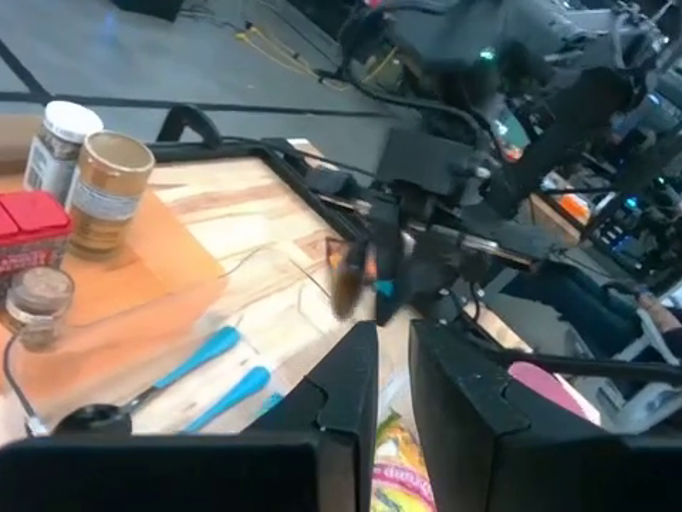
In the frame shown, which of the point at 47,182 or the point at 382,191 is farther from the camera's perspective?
the point at 47,182

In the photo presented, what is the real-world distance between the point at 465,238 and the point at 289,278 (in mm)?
325

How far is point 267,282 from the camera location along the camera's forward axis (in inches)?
22.71

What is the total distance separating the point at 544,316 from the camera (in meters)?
2.263

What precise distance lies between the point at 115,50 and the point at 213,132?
2.587 metres

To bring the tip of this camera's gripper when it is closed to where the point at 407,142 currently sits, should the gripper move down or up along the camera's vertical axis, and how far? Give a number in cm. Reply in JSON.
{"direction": "up", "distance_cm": 9.0}

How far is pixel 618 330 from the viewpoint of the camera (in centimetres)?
194.0

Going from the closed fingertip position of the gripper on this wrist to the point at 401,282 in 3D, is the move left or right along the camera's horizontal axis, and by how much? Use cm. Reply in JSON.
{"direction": "right", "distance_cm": 3.0}

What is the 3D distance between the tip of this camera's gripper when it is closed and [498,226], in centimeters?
23.4

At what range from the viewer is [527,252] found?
1.005 ft

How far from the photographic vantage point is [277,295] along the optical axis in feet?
1.872

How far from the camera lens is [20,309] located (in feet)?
1.101

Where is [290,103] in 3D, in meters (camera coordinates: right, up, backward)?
(-0.401, 1.224, -3.712)

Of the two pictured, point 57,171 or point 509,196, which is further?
point 509,196

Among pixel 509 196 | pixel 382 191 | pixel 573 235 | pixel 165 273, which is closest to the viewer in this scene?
pixel 382 191

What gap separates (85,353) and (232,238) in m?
0.276

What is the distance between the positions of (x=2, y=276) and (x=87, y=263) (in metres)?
0.101

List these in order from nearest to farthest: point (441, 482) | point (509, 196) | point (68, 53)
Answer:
1. point (441, 482)
2. point (509, 196)
3. point (68, 53)

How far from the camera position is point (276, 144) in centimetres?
83.5

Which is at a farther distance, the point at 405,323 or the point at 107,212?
the point at 405,323

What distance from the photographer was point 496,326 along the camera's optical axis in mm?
815

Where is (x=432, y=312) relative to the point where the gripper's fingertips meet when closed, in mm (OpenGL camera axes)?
(129, -67, -604)

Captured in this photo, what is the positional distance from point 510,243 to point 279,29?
5366 mm

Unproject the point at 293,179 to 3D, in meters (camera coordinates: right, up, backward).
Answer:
(-0.081, 0.130, -0.794)

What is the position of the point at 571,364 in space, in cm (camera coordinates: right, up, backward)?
(31.8, -15.0, -61.9)

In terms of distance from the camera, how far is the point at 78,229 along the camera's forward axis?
429 millimetres

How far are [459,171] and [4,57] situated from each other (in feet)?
8.542
